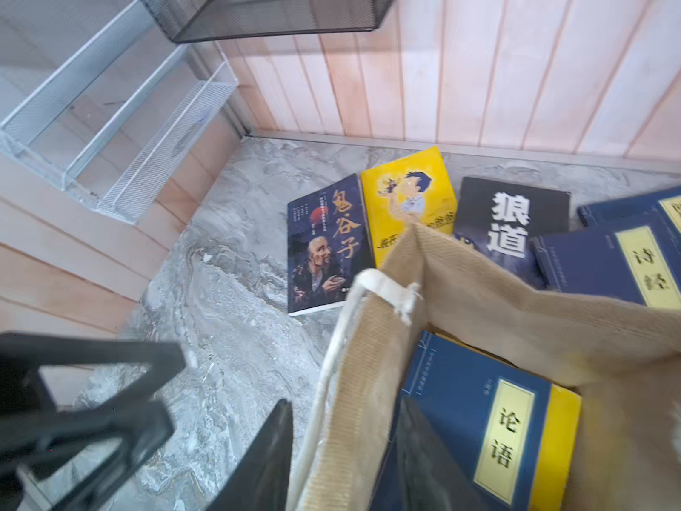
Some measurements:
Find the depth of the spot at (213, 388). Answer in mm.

449 millimeters

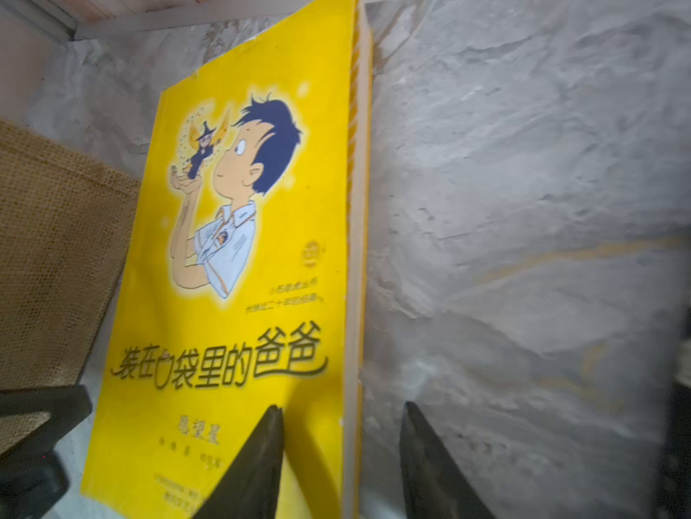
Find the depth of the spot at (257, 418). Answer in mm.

103 millimeters

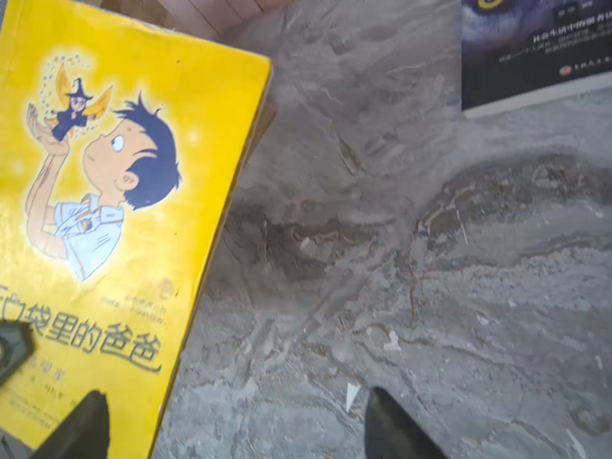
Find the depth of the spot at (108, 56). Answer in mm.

157 millimeters

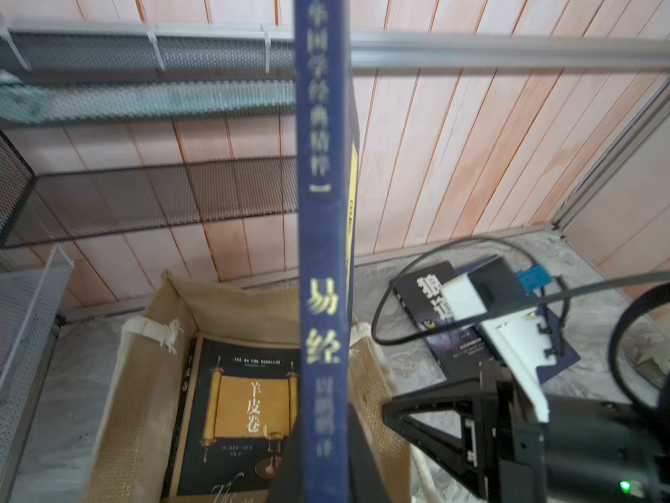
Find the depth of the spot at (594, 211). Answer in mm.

714 millimeters

